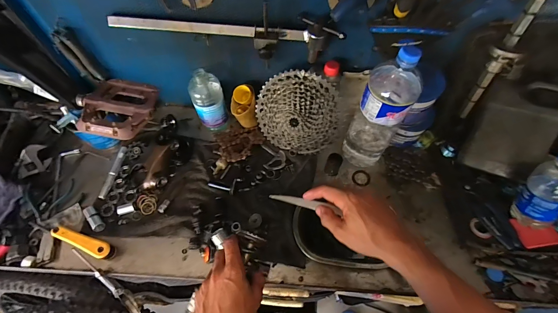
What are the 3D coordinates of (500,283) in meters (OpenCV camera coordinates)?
(0.423, 0.243, 0.549)

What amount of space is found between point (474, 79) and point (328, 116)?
0.289 m

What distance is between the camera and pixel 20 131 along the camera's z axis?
0.683 m

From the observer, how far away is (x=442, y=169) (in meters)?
0.652

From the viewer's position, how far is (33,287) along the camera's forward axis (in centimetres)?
74.7

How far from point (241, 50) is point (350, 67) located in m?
0.242

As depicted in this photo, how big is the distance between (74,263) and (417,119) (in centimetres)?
78.6

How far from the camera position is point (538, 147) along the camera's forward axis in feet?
1.799

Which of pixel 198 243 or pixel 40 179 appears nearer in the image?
pixel 198 243

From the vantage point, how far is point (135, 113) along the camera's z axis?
42.5 cm

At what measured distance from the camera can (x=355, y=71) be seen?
0.644 m

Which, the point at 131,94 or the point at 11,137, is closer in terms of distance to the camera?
the point at 131,94

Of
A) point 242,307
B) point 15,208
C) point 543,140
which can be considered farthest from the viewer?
point 15,208

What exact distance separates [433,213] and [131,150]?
70.7 centimetres

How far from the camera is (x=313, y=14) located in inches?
20.04

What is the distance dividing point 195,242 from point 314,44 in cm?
45.4

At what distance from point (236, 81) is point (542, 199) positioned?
62.5 centimetres

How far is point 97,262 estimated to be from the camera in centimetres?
57.6

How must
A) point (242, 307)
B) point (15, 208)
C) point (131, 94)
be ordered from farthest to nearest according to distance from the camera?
point (15, 208)
point (131, 94)
point (242, 307)

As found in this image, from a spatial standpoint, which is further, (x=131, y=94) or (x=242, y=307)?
(x=131, y=94)

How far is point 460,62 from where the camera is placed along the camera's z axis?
557 millimetres

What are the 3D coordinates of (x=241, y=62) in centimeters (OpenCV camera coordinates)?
(-8.3, -20.9, 63.7)

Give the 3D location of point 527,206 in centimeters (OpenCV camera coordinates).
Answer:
(44.4, 9.0, 51.4)
